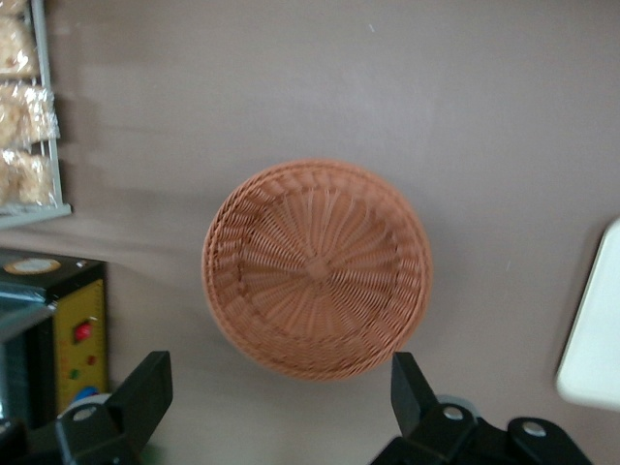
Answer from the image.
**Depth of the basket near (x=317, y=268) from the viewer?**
roughly 515 mm

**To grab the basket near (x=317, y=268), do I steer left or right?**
right

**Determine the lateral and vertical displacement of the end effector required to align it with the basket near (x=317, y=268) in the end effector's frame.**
right: 20 mm, then down: 48 mm

